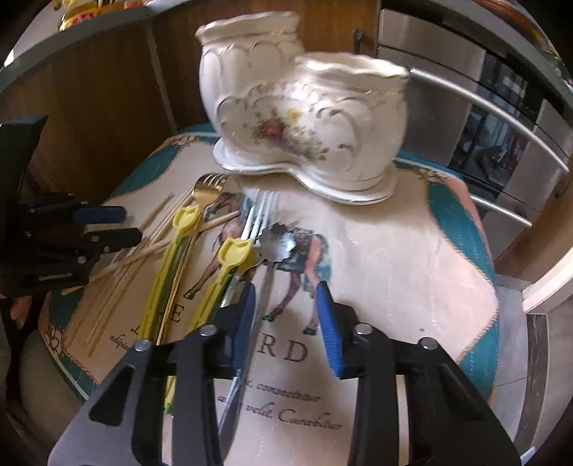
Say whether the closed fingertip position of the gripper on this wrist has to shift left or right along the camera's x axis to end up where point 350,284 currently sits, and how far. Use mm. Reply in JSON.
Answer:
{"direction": "right", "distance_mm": 44}

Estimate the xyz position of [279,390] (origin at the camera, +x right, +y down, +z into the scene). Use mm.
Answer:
(-2, 90, 104)

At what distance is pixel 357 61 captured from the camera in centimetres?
13.3

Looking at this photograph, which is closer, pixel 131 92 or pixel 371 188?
pixel 371 188

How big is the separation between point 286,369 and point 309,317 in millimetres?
36

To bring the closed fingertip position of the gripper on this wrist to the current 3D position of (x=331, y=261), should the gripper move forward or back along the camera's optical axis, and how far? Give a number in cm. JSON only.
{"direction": "forward", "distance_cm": 2.6}

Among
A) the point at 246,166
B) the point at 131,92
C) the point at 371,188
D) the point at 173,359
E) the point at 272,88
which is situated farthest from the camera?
the point at 131,92

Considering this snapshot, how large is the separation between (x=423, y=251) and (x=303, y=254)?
3.95 inches

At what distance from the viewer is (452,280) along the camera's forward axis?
13.6 cm

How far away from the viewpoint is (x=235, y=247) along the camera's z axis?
164mm

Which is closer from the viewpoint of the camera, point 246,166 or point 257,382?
point 257,382

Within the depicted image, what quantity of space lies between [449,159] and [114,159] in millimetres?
712

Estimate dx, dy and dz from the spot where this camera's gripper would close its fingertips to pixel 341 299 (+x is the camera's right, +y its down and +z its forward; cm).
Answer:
(3.7, 0.6, 0.8)

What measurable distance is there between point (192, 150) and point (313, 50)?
0.274 meters

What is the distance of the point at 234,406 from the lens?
98 mm

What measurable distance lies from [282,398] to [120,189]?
0.281m

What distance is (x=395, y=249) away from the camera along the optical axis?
158 mm

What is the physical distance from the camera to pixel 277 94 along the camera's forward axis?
0.130 meters

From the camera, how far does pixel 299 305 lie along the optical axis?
0.137 m

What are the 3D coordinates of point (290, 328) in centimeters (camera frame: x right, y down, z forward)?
(0.4, 5.8, 12.9)

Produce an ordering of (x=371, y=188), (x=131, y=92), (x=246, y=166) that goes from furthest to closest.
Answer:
(x=131, y=92)
(x=246, y=166)
(x=371, y=188)

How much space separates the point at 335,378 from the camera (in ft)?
0.351

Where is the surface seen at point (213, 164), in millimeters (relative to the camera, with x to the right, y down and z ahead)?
(-78, -79, 231)

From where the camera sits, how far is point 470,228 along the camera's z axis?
16.4 cm

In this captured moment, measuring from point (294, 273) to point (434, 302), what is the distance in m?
0.107

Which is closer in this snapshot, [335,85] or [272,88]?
[335,85]

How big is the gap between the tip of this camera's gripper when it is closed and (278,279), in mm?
22
